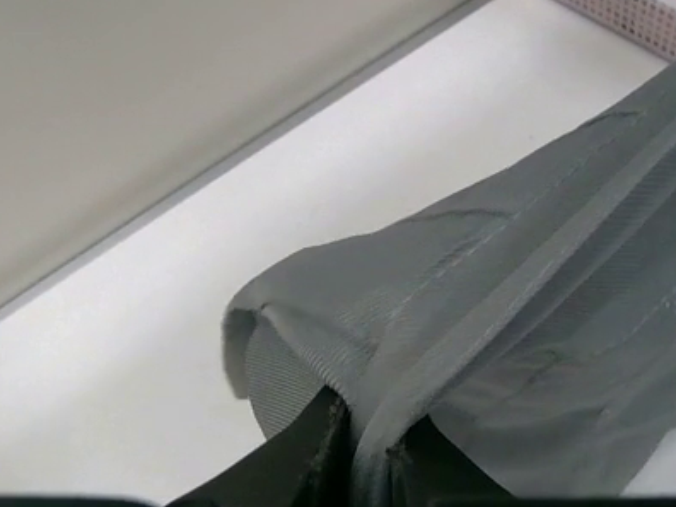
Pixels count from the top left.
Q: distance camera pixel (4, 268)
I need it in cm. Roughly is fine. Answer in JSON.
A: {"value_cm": 69}
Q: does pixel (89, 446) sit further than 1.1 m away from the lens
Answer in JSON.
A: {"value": false}
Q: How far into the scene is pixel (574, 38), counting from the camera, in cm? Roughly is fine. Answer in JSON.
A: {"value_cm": 77}
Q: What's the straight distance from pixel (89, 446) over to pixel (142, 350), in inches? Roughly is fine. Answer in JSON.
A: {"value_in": 4}
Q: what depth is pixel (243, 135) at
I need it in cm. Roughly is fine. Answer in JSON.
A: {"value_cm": 76}
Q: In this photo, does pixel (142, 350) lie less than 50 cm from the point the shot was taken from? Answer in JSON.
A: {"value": false}
